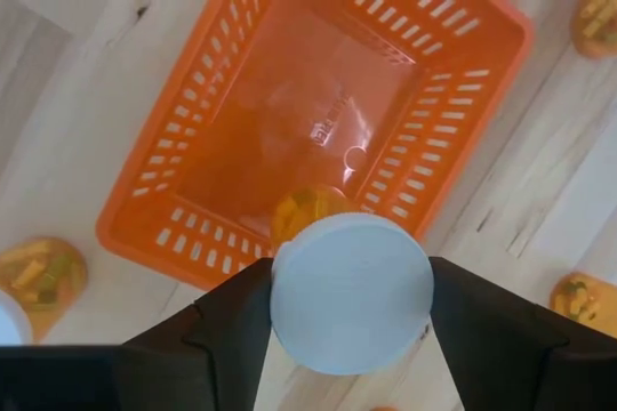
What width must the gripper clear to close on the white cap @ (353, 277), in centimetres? 4 centimetres
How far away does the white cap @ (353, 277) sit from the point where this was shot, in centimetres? 9 centimetres
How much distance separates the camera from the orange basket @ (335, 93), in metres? 0.19 metres
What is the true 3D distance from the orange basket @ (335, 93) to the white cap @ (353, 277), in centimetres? 12 centimetres
